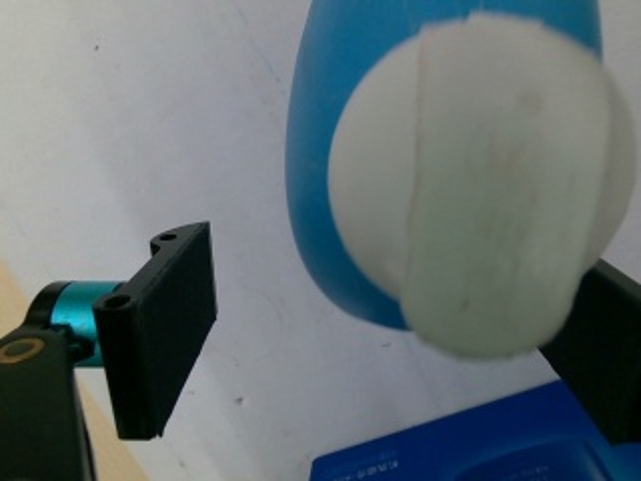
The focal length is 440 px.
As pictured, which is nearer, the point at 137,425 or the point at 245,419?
the point at 137,425

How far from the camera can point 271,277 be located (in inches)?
9.93

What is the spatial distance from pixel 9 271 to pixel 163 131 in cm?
13.5

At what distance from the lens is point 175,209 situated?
24.6 centimetres

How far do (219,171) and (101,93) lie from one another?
7.4 centimetres

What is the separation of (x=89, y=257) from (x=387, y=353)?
186mm

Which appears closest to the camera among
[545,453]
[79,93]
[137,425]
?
[137,425]

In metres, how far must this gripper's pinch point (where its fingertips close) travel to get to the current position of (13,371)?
0.076

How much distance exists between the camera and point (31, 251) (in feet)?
0.856

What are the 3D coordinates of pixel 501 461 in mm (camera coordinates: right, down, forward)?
(92, 112, 217)

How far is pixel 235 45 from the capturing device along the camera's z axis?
0.219m

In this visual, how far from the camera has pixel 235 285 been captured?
255 mm

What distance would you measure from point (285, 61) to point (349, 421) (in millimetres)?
215

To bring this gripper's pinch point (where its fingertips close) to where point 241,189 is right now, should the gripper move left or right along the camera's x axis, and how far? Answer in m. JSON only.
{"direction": "left", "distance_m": 0.055}

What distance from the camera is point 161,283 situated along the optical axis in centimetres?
8.0

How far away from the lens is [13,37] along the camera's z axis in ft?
0.747

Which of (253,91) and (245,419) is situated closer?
(253,91)

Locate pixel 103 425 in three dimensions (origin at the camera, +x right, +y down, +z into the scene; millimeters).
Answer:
(-150, 128, 300)

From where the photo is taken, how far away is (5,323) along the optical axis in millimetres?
299

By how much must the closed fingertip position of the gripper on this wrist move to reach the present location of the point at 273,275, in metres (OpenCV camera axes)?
(-0.038, 0.013, 0.138)

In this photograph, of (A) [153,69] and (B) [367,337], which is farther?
(B) [367,337]

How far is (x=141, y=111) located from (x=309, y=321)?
0.149 meters

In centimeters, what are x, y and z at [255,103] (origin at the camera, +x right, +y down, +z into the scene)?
(-3.4, -7.1, 22.6)

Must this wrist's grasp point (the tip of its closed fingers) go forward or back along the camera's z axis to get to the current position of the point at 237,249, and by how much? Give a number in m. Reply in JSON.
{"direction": "forward", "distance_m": 0.136}

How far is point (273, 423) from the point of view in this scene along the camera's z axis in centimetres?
27.9

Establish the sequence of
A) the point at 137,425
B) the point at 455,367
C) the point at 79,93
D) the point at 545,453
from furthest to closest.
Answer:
1. the point at 455,367
2. the point at 79,93
3. the point at 545,453
4. the point at 137,425
